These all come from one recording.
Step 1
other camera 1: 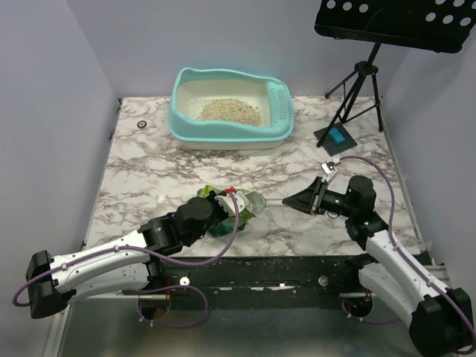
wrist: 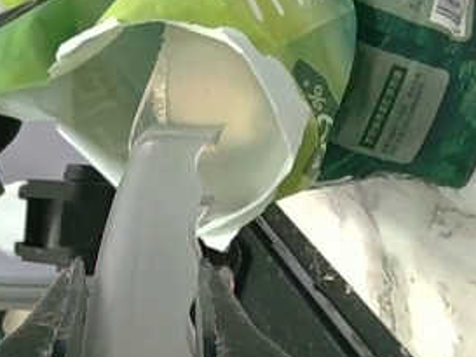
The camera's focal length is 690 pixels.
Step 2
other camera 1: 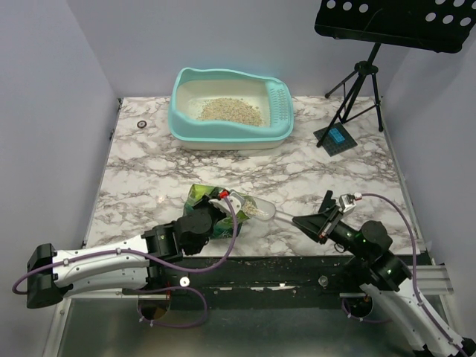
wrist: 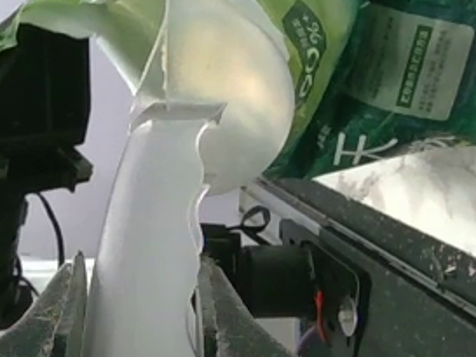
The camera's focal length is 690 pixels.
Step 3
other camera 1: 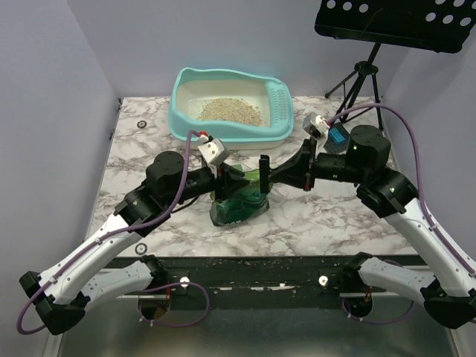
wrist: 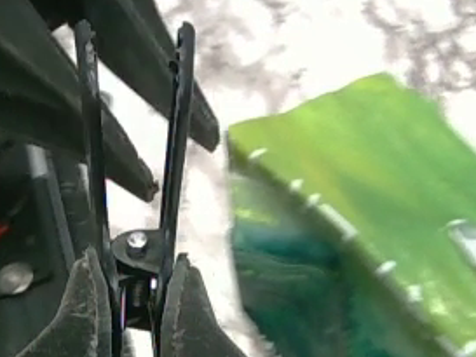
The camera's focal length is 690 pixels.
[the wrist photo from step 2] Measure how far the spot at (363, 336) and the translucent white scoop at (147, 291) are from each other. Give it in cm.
I get 40.0 cm.

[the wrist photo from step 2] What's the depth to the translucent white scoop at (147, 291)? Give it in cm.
I'd say 13.3 cm.

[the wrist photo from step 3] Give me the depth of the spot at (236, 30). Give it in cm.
67.6 cm or so.

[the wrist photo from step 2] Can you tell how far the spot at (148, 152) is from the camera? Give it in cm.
Its depth is about 16.7 cm.

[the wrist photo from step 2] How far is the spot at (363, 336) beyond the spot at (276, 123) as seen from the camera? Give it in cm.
30.0 cm, approximately.

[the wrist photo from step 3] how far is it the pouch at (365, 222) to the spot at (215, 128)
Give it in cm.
Roughly 14.0 cm.

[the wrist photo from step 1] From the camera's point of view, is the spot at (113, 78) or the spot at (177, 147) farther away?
The spot at (113, 78) is the farther one.

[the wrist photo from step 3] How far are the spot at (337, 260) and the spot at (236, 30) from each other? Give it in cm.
Looks like 35.6 cm.

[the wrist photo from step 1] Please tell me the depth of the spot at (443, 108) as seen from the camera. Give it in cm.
Its depth is about 29.7 cm.

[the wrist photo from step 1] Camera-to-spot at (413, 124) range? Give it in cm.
It's 30.0 cm away.

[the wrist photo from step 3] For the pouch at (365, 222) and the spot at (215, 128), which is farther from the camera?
The more distant is the pouch at (365, 222).

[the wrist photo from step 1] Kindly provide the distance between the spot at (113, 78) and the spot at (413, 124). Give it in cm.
The distance is about 13.2 cm.

